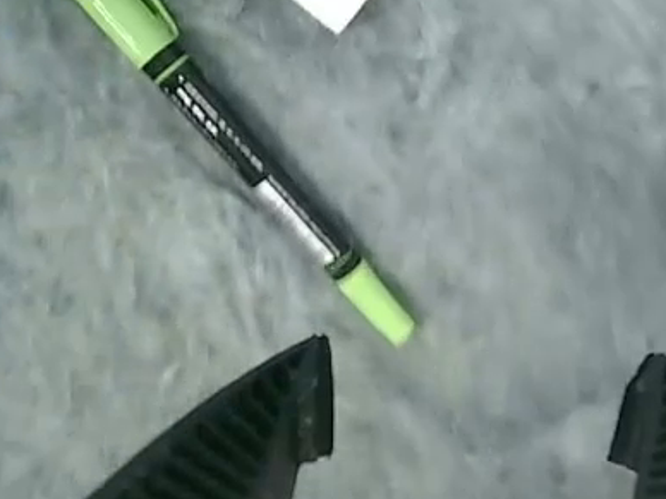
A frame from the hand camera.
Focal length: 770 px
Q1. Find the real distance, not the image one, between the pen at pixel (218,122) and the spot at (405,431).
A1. Around 0.107 metres.

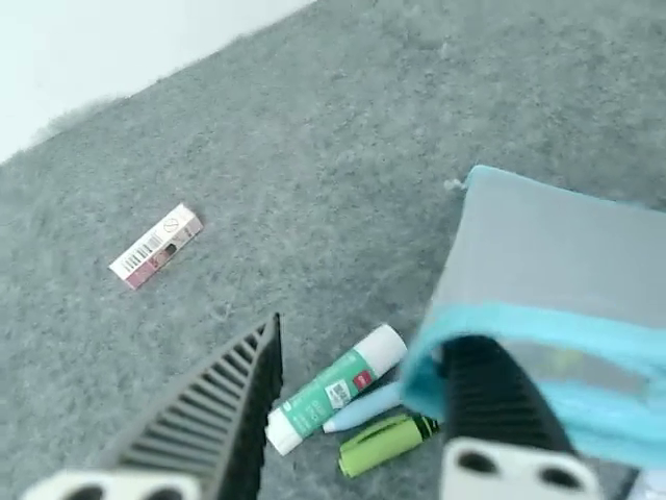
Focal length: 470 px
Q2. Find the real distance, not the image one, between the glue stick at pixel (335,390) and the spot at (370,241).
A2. Around 0.085 metres.

